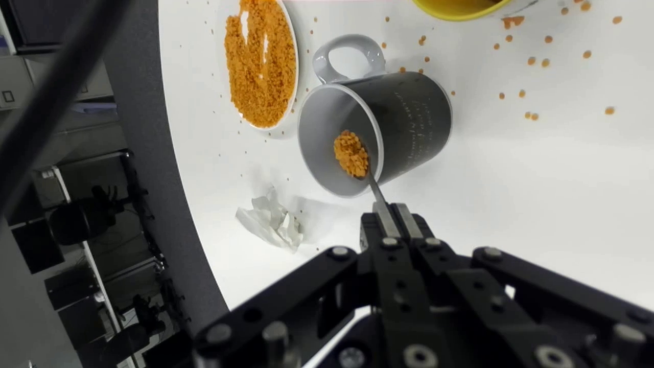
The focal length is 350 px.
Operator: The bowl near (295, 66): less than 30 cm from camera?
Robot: no
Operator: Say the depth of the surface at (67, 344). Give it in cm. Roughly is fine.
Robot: 419 cm
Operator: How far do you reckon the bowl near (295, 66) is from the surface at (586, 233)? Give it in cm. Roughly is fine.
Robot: 32 cm
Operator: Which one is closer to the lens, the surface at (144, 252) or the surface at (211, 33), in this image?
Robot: the surface at (211, 33)
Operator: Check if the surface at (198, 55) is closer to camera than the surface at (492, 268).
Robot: no
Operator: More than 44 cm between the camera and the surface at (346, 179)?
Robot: no
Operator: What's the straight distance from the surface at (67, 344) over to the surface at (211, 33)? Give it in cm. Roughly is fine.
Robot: 511 cm
